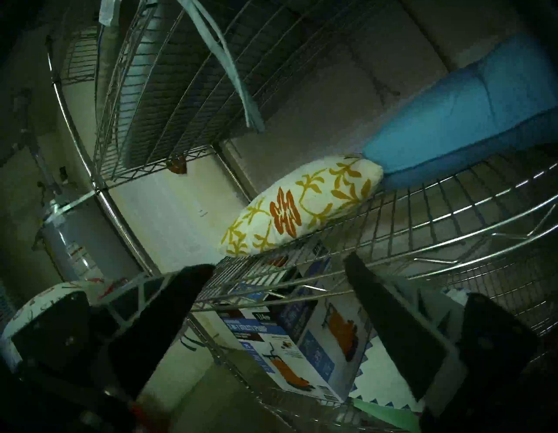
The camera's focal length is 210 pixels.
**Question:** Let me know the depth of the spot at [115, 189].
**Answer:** 65.3 inches

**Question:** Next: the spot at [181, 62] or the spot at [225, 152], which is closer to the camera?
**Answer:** The spot at [181, 62]

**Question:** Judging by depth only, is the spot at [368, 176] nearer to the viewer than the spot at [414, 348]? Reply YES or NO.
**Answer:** NO

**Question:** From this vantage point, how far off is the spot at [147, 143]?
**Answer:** 18.9 inches

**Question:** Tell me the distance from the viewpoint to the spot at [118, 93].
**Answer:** 10.1 inches

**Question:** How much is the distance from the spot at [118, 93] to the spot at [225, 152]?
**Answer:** 27.3 inches

